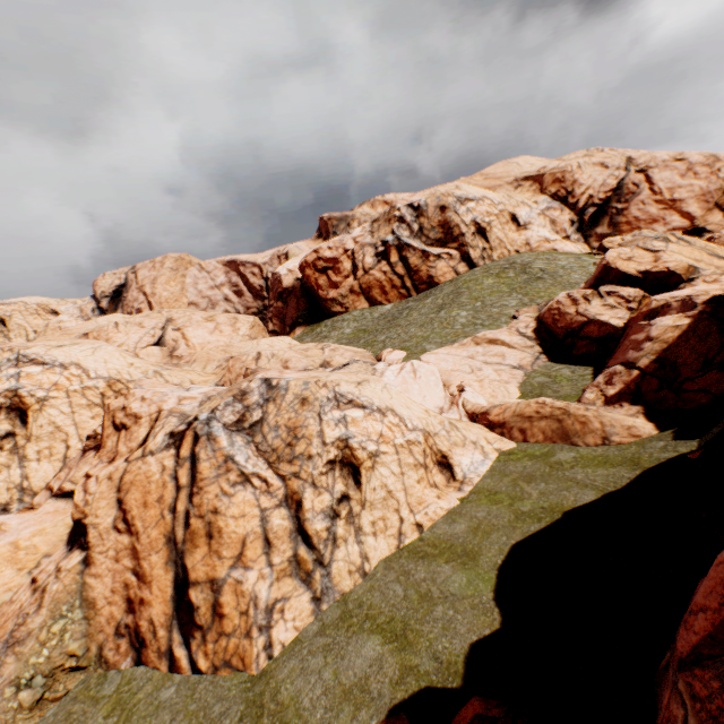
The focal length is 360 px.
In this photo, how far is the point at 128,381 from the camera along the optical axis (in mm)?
29078

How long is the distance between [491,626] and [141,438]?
1460cm

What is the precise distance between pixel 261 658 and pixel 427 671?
4.95m

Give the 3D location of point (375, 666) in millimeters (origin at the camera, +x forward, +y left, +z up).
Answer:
(9094, -327, -7659)

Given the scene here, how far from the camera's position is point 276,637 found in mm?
10734

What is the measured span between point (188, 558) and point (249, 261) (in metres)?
72.0

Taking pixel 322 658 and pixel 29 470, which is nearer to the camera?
pixel 322 658

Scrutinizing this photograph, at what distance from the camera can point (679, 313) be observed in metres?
17.4

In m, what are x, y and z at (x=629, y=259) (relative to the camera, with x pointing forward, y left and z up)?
(24.92, -18.42, 7.05)

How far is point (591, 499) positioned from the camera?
38.6ft

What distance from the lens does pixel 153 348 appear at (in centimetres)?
4412

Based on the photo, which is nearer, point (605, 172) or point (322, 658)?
point (322, 658)

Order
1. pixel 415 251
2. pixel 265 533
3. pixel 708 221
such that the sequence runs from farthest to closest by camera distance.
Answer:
pixel 708 221 → pixel 415 251 → pixel 265 533

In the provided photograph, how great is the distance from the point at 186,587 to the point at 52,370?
2356cm

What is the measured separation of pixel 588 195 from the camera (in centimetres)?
5809

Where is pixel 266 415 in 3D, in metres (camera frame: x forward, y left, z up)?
(14.59, 3.85, -2.17)

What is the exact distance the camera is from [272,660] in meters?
10.4

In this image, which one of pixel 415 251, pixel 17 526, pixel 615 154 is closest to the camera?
pixel 17 526

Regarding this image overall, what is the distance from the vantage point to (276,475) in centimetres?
1252

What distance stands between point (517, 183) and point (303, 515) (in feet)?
232

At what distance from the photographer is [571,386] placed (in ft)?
68.3

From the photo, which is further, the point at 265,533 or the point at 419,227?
the point at 419,227

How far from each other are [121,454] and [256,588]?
29.7 ft
